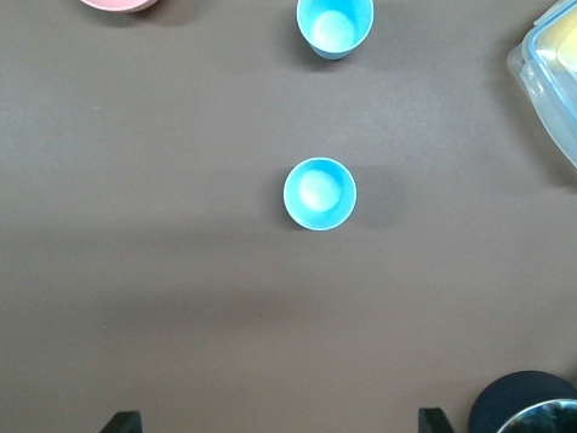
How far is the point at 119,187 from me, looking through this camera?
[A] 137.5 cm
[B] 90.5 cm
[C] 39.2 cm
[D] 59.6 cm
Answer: [D] 59.6 cm
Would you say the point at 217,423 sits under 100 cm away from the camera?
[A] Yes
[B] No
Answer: [A] Yes
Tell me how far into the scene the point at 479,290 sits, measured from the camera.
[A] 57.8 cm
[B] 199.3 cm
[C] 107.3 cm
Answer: [A] 57.8 cm
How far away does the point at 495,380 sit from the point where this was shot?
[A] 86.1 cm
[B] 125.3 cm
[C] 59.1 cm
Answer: [C] 59.1 cm
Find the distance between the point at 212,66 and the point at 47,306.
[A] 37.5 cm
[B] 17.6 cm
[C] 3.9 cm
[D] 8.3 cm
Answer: [A] 37.5 cm
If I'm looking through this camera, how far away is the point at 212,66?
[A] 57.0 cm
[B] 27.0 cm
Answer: [A] 57.0 cm
